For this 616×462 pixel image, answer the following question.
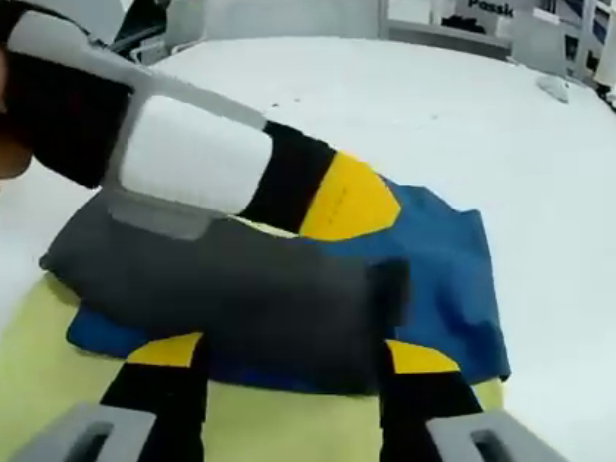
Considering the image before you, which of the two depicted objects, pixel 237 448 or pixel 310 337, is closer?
pixel 237 448

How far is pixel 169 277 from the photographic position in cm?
20.4

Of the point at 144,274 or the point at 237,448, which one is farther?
the point at 144,274

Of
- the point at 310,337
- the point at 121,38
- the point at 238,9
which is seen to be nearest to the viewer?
the point at 310,337

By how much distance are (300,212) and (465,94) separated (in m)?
0.533

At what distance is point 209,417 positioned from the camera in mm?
142

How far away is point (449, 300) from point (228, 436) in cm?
15.5

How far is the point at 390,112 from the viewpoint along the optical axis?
15.87 inches

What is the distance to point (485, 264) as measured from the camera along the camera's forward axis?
207 millimetres

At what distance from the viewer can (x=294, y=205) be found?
0.092 m

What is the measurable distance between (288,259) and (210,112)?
162 millimetres

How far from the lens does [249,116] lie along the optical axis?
70 mm

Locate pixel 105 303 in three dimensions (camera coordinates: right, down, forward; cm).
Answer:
(-14.3, 5.6, 18.4)

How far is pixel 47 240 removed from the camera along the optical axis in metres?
0.233

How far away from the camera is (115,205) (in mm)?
72

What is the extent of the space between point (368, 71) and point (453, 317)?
1.717 ft

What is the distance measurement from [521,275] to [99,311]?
316 mm

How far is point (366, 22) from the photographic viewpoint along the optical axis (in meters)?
2.042

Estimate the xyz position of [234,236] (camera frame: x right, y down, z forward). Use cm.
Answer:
(-5.6, 0.4, 23.3)

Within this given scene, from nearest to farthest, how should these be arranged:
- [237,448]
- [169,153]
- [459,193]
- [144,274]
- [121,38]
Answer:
[169,153], [237,448], [144,274], [459,193], [121,38]

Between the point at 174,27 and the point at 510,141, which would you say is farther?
the point at 174,27

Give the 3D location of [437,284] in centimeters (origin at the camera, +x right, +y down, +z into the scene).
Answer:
(8.8, 3.8, 19.7)

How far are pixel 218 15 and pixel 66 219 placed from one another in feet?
8.026
